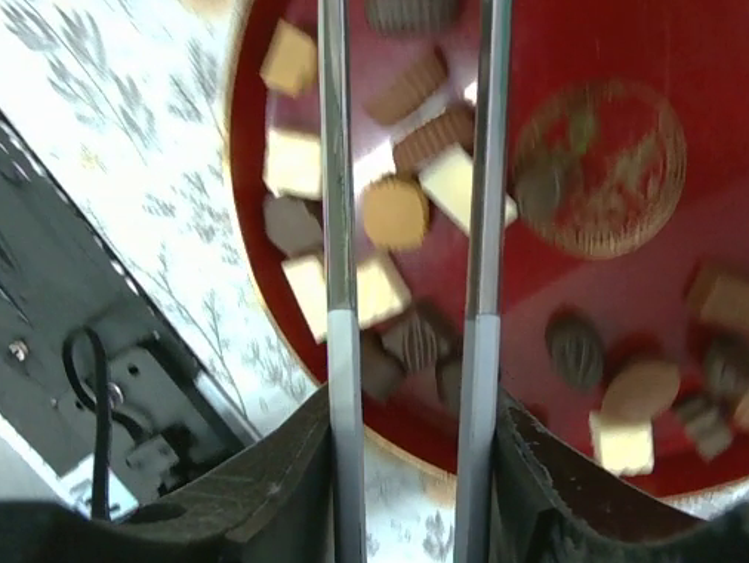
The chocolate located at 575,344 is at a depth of 10.9 in.
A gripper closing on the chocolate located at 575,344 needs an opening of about 0.9 in.
